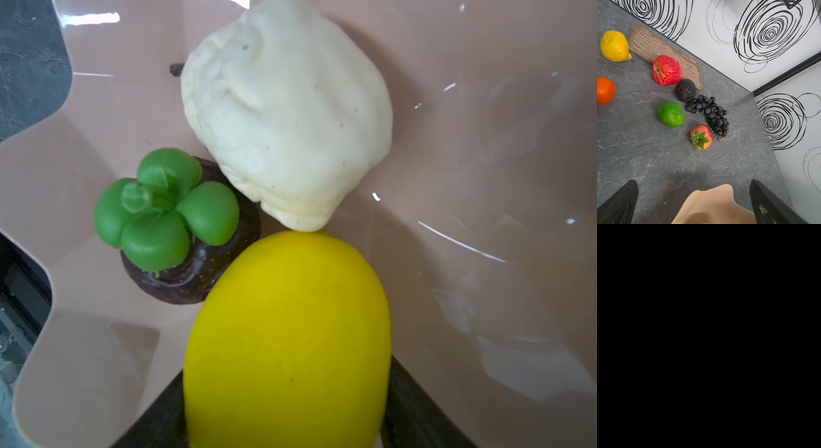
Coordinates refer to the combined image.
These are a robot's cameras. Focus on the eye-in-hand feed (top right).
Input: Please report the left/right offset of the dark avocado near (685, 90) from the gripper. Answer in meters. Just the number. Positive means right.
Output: -0.020
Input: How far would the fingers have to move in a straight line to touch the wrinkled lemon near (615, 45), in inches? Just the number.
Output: 10.9
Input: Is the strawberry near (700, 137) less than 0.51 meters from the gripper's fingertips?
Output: Yes
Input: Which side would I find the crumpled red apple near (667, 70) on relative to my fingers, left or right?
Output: left
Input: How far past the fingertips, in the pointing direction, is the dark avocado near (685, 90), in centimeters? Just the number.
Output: 25.5
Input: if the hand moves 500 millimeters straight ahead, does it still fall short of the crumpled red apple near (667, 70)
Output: No
